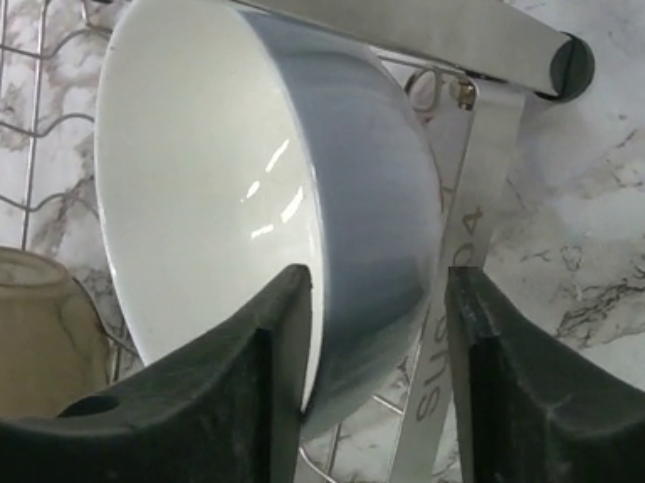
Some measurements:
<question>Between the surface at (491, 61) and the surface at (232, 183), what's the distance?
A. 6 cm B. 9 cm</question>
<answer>B</answer>
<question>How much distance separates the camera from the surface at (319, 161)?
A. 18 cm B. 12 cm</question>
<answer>B</answer>
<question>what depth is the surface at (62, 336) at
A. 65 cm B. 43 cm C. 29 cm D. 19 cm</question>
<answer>C</answer>
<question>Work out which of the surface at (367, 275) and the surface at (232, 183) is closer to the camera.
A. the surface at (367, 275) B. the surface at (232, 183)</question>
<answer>A</answer>
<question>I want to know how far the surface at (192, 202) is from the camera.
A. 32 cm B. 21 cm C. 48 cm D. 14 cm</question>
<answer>B</answer>
